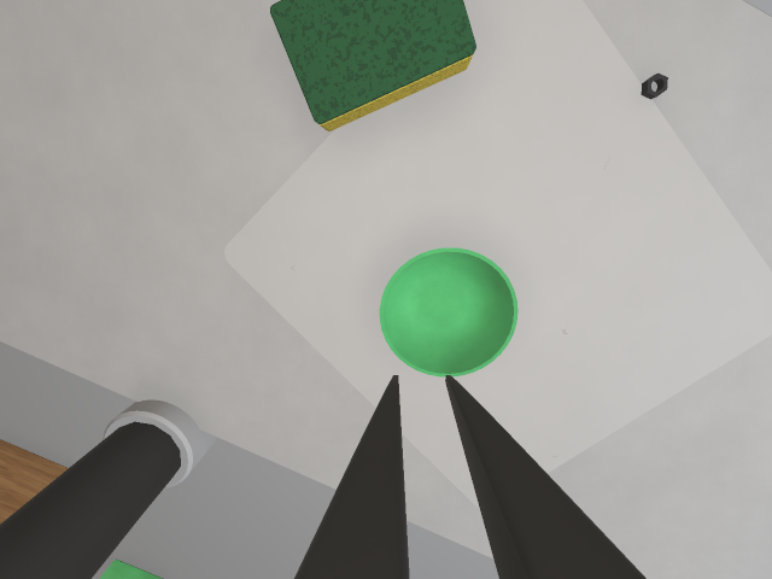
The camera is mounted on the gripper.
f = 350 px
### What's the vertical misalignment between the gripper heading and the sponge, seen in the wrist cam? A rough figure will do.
Approximately 18 cm up.

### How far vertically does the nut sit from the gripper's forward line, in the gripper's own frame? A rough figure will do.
Just 17 cm up.

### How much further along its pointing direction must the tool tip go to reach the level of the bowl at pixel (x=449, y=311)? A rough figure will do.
Roughly 12 cm ahead of the tips.

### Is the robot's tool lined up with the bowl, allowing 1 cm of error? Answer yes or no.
no

